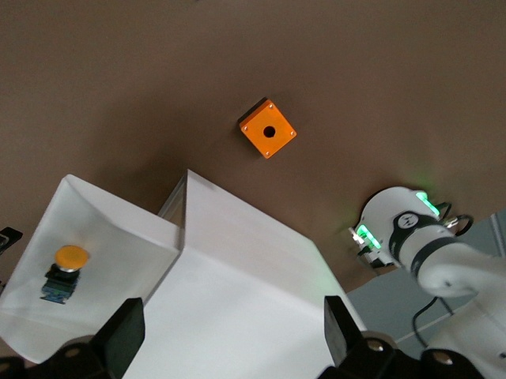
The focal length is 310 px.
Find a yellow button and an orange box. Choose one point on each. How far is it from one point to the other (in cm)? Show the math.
Yellow button: at (71, 257), depth ≈ 40.5 cm
Orange box: at (266, 126), depth ≈ 55.1 cm
Difference in the image plane ≈ 33.4 cm
Depth difference = 55.1 - 40.5 = 14.6 cm
Total distance = √(difference in the image plane² + depth difference²) = √(33.4² + 14.6²) = 36.5 cm
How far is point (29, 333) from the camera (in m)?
0.435
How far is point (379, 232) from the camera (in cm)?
67.1
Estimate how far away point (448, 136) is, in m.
0.682
